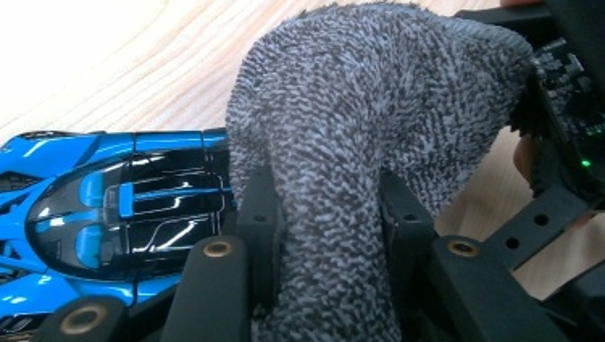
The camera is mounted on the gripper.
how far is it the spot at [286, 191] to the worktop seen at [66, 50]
15 centimeters
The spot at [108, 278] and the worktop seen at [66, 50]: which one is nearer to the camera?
the spot at [108, 278]
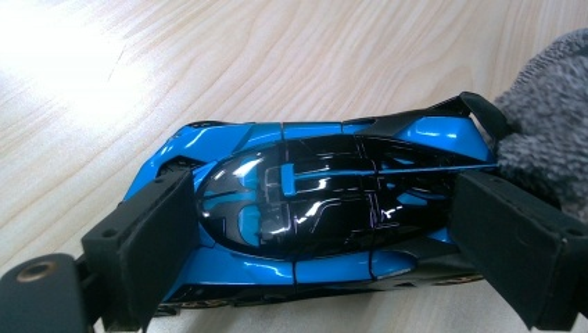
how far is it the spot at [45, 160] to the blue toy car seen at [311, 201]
13 centimeters
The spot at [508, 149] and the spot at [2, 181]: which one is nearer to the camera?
the spot at [508, 149]
